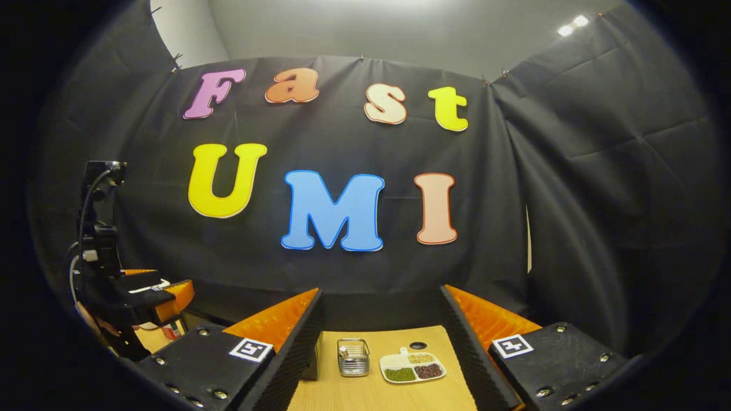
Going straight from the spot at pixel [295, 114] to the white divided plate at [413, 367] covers 39.3 in.
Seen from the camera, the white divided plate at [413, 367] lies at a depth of 16.9 in.
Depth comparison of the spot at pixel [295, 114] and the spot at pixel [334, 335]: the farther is the spot at pixel [295, 114].
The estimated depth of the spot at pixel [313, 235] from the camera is 28.6 in.
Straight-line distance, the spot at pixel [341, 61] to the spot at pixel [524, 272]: 51.8 in.
